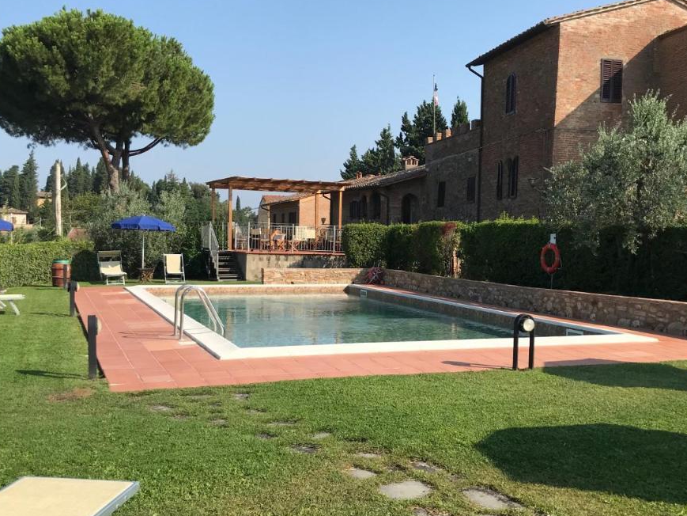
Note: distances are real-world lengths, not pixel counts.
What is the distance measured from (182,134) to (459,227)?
54.0 ft

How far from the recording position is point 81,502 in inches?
105

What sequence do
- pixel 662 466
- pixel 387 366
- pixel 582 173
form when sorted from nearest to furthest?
pixel 662 466, pixel 387 366, pixel 582 173

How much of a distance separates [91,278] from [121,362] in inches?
635

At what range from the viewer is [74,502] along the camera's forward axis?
2.67 m

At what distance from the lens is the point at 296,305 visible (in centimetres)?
1809

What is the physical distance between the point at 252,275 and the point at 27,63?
1240 cm

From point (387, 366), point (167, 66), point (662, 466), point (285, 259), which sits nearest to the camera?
point (662, 466)

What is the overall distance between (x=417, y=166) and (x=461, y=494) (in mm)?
34024

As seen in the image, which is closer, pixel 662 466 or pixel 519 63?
pixel 662 466

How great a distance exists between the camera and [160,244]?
78.4 feet

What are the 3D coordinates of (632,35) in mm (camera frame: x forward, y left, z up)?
(21211, -9459, 7276)

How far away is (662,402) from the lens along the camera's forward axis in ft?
19.3

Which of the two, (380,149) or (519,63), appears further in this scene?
(380,149)

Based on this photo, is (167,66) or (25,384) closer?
(25,384)

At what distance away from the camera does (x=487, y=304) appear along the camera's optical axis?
52.8 feet

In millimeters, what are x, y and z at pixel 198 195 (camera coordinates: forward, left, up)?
(77852, 17247, 7420)

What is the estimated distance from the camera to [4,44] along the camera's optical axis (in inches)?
1056

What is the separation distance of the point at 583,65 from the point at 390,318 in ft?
38.0

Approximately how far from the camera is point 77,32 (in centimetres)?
2584

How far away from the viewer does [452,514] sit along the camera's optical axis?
341cm

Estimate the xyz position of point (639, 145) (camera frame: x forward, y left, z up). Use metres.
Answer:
(13.06, -6.02, 2.28)

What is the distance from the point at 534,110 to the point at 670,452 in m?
19.4
